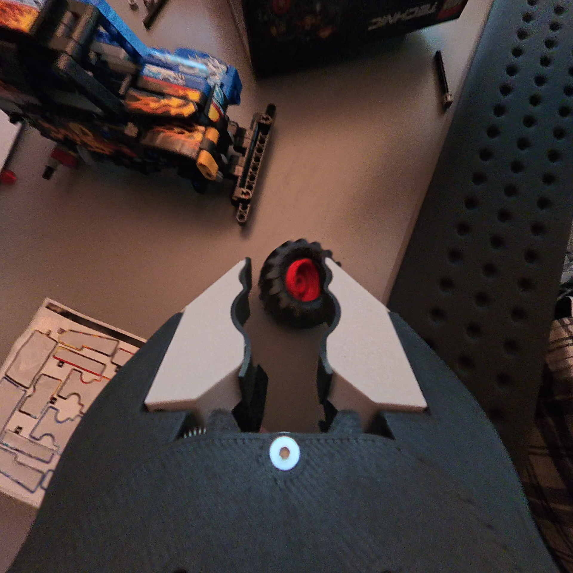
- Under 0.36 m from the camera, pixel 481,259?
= yes
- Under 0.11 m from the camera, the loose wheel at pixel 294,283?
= no
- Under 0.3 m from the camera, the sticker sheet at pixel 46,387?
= yes
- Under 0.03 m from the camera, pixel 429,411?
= no
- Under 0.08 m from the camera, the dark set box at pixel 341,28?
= no
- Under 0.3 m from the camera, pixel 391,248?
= yes
